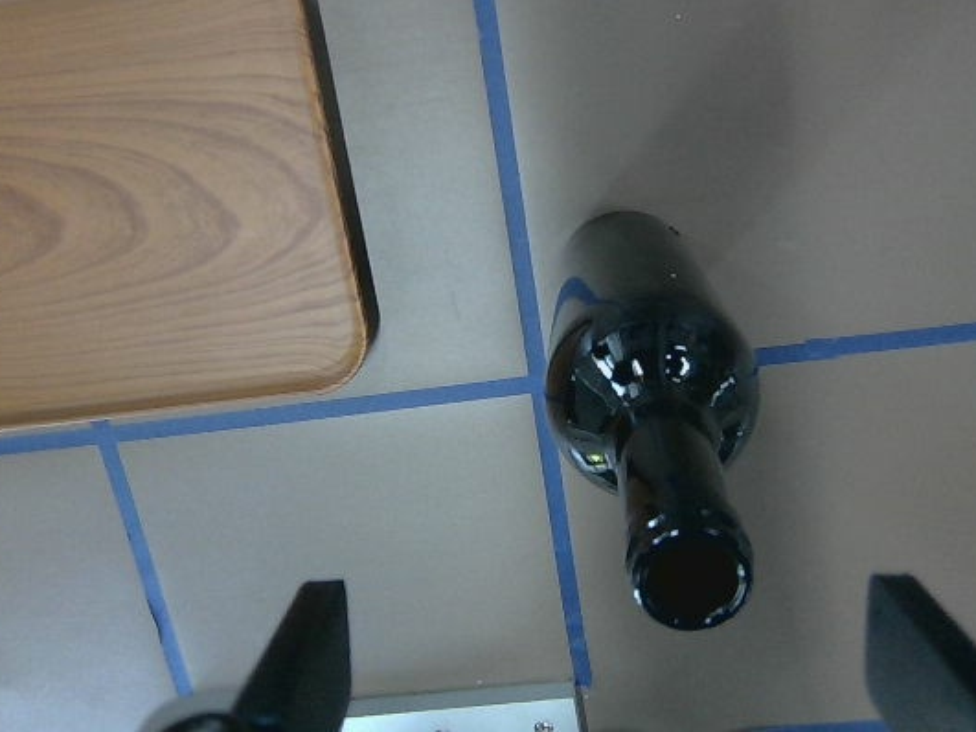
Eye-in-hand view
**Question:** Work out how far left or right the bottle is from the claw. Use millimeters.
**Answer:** right 22 mm

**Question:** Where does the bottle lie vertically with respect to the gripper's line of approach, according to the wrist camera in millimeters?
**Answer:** up 21 mm

